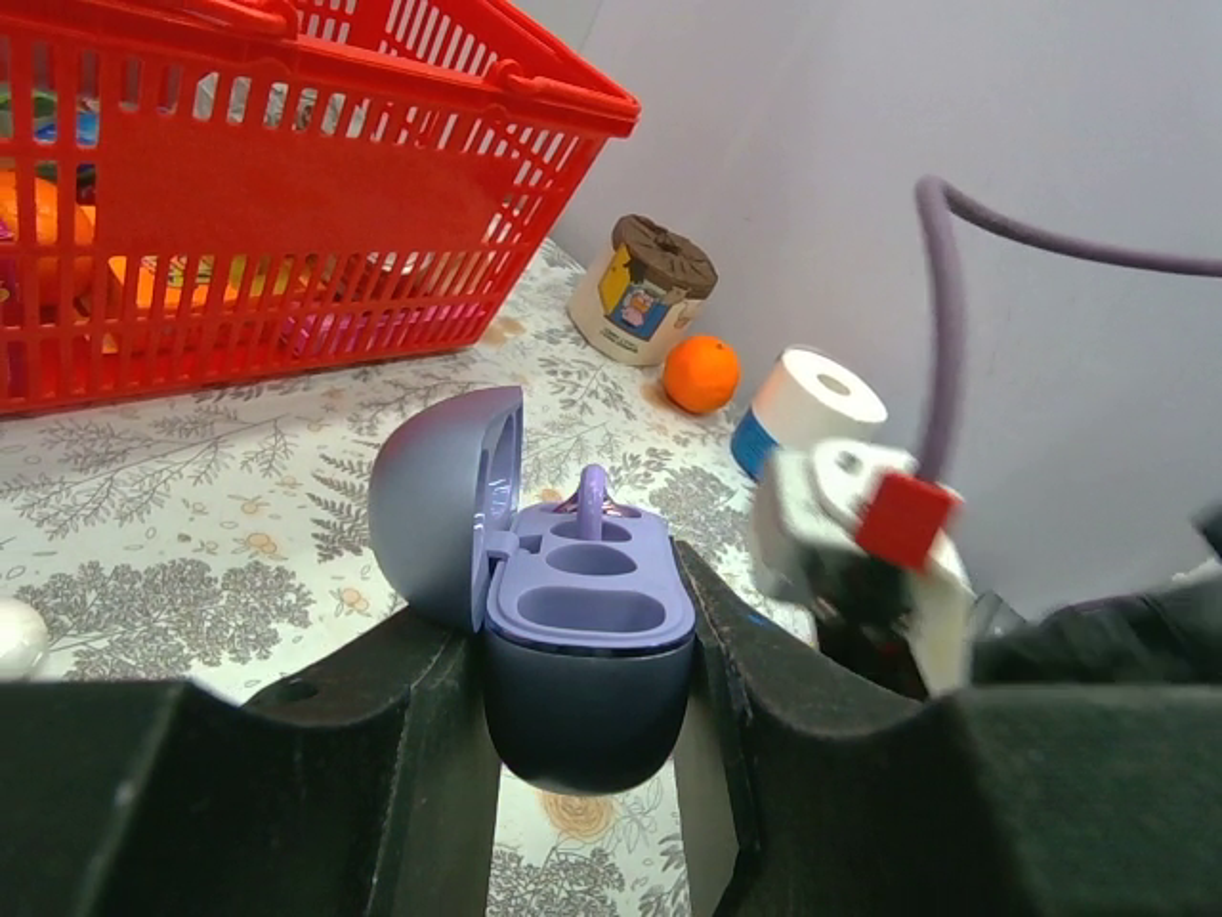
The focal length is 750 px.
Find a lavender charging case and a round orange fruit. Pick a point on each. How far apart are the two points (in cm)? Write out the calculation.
Lavender charging case: at (569, 593), depth ≈ 9.8 cm
Round orange fruit: at (701, 371), depth ≈ 72.4 cm
Offset in the image plane ≈ 15.0 cm
Depth offset = 72.4 − 9.8 = 62.6 cm
Straight-line distance = √(offset in the image plane² + depth offset²) = √(15.0² + 62.6²) = 64.4 cm
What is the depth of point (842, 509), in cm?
18.4
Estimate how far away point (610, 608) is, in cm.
9.8
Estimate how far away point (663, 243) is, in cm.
75.4
